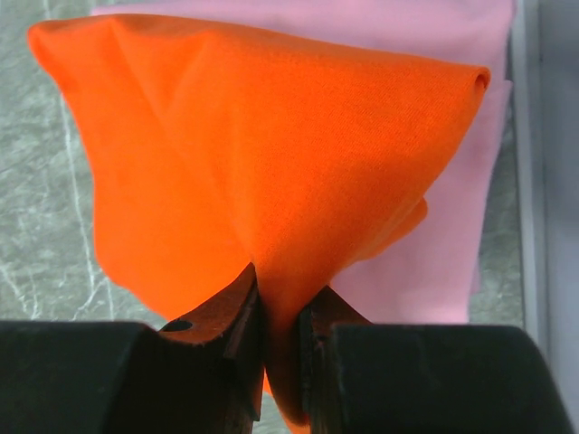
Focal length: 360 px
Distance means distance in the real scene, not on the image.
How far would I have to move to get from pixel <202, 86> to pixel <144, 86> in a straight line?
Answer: Just about 2.1 inches.
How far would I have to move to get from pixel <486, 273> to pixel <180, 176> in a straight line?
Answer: Just about 9.6 inches.
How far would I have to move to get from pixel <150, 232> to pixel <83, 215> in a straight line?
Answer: Just about 6.9 inches.
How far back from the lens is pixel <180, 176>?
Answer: The depth is 7.8 inches.
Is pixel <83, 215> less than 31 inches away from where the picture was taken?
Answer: Yep.
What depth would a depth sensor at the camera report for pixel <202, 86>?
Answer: Around 5.6 inches.
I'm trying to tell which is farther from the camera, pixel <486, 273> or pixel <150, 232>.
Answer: I think pixel <486, 273>.
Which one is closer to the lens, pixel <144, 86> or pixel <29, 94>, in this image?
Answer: pixel <144, 86>
